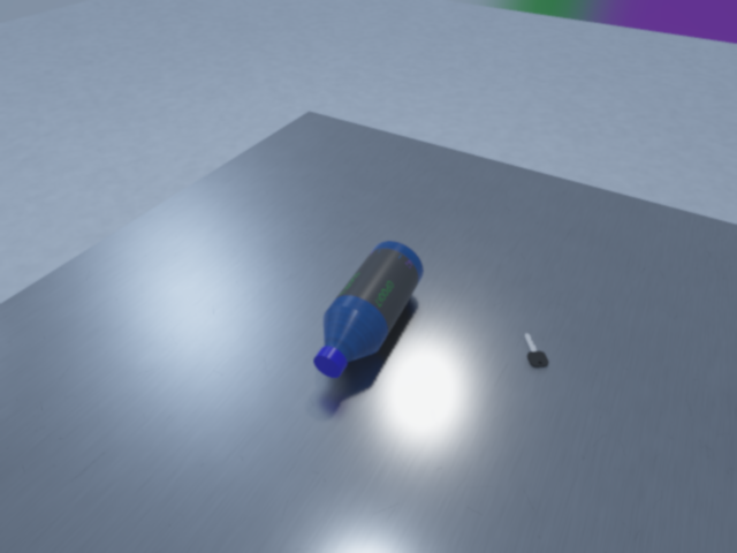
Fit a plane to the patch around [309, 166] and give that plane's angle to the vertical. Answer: ~90 degrees.
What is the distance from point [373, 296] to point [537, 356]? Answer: ~18.5 centimetres.
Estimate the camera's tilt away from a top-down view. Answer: ~48 degrees.
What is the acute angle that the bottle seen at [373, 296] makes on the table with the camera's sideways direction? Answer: ~64 degrees.
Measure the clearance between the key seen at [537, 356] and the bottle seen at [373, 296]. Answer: ~13.0 centimetres.
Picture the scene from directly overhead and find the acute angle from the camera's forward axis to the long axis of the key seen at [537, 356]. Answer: ~6 degrees.
